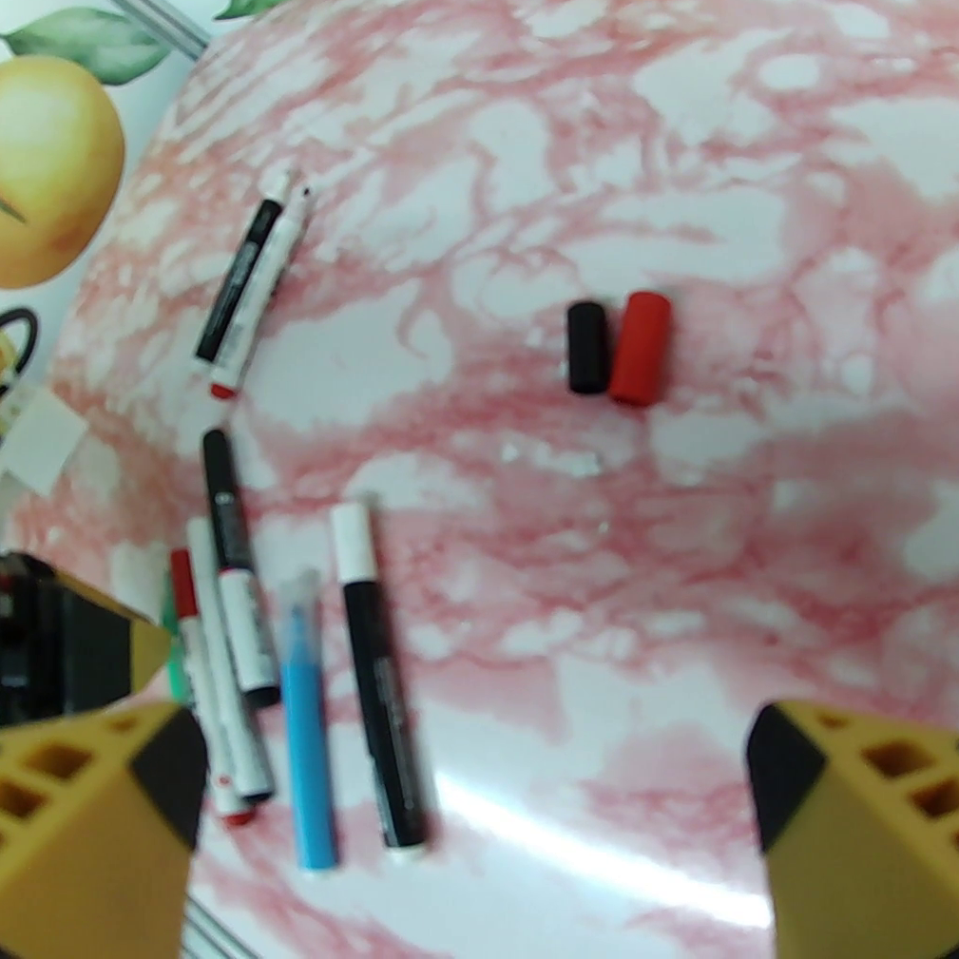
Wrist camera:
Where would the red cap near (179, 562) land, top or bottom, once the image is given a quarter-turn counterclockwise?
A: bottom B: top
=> A: bottom
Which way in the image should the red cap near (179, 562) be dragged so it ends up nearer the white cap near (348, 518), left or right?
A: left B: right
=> B: right
